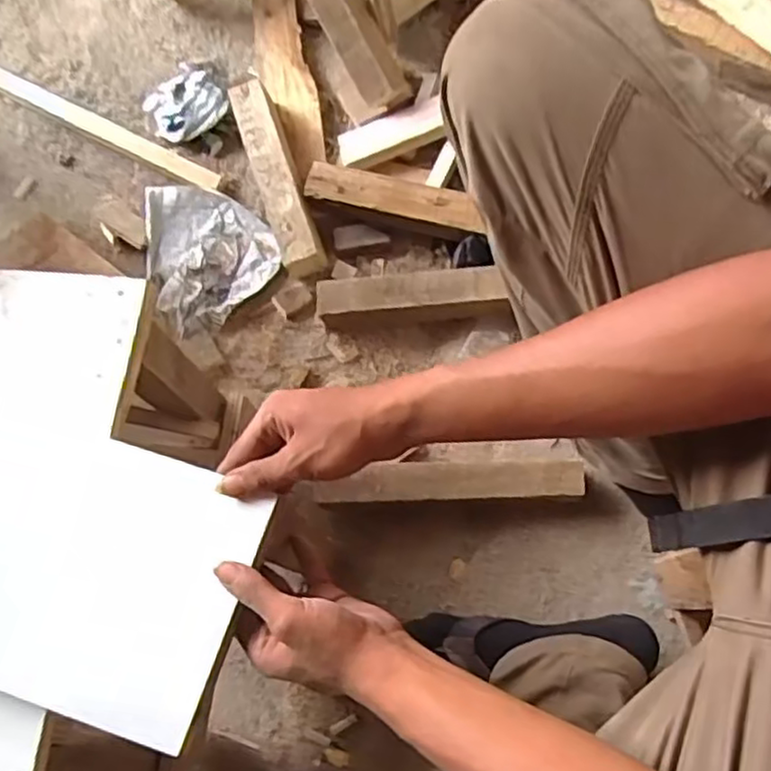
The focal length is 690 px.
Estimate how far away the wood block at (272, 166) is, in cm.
83.1
